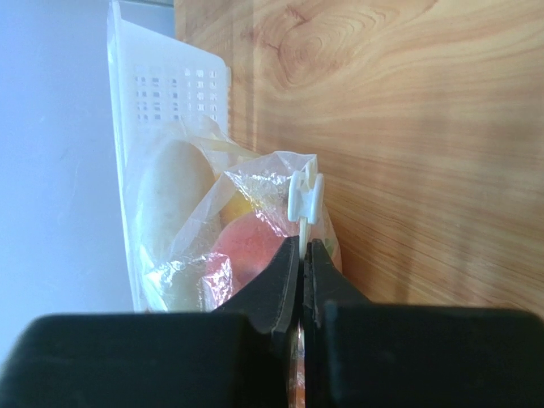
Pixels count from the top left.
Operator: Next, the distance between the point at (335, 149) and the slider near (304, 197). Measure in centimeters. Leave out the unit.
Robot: 8.2
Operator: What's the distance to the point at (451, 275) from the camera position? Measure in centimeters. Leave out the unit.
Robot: 14.6
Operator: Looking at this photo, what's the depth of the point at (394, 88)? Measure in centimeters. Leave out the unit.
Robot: 16.6
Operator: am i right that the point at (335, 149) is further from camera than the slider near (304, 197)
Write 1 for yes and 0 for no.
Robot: 1
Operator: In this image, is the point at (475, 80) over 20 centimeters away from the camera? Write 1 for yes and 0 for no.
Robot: 0
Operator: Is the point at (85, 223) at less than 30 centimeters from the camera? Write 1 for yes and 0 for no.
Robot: 0
